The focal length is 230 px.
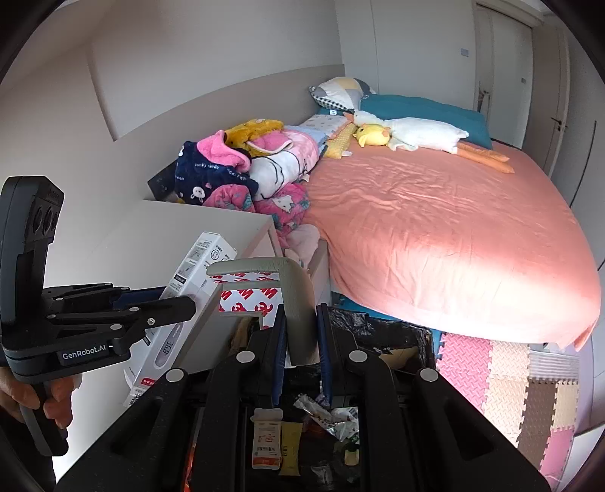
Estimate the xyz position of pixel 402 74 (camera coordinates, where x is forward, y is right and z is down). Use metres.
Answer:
(1.835, 1.121, -2.015)

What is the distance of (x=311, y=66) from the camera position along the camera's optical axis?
1.37 m

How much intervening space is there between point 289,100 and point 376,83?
157.3 centimetres

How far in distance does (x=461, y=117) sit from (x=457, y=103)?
3.735 feet

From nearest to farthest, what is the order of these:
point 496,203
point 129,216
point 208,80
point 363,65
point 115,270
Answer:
point 115,270
point 129,216
point 208,80
point 496,203
point 363,65

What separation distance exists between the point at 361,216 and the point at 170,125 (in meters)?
0.76

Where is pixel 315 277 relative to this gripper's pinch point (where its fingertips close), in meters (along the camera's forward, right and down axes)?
(0.653, 0.043, 0.040)

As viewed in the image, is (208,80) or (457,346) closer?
(208,80)

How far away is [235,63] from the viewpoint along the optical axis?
754mm

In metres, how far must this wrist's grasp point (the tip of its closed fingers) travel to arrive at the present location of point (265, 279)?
0.03

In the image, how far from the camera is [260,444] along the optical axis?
363 millimetres

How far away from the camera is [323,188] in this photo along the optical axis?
961 mm

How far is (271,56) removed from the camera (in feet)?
3.12

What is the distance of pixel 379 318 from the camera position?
0.34 meters

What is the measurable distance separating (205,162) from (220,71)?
0.51 metres

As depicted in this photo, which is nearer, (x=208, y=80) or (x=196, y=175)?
(x=196, y=175)

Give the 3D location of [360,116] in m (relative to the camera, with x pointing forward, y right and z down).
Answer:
(1.332, 0.394, -0.929)

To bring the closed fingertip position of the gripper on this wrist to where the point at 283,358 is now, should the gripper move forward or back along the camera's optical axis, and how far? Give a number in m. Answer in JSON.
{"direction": "back", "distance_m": 0.039}

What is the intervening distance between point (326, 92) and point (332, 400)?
1.86 m

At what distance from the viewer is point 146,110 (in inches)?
19.75

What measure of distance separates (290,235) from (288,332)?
651 mm

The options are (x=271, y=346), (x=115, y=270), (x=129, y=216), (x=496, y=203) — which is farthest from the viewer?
(x=496, y=203)

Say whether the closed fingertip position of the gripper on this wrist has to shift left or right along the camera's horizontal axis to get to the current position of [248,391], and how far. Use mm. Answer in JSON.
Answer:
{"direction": "left", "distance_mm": 19}

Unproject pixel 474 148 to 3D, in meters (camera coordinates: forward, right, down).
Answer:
(1.079, 1.117, -0.688)

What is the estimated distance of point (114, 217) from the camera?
0.52 meters

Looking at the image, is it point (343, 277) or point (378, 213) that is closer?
point (378, 213)

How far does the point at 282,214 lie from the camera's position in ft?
2.42
